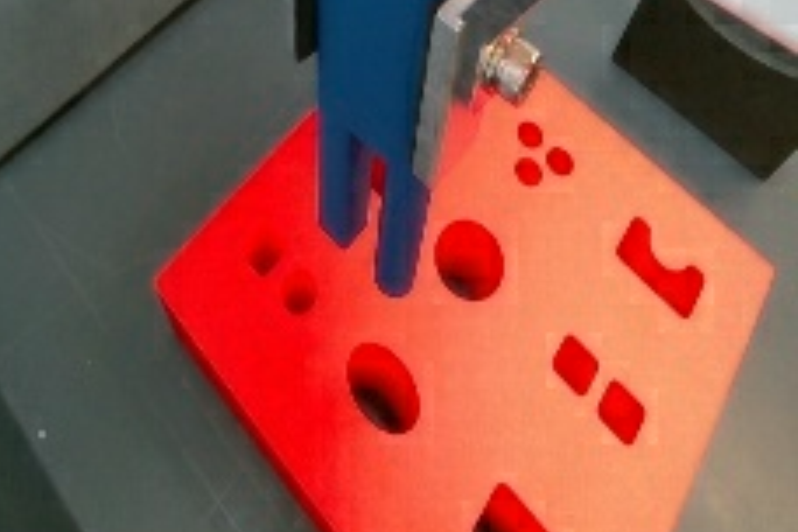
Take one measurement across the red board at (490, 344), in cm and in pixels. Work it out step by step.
Actual size ≈ 23.0 cm
Edge pixels: (327, 529), (650, 166)
Size in pixels = sqrt((650 - 327)^2 + (529 - 166)^2) = 486 px
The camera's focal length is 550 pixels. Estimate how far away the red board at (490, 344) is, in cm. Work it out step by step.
Distance = focal length * actual size / size in pixels = 550 * 23.0 / 486 = 26.0 cm
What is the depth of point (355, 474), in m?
0.24
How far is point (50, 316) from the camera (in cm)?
31.0
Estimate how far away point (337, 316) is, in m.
0.27
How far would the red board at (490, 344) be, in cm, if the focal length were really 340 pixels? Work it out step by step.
Distance = focal length * actual size / size in pixels = 340 * 23.0 / 486 = 16.1 cm
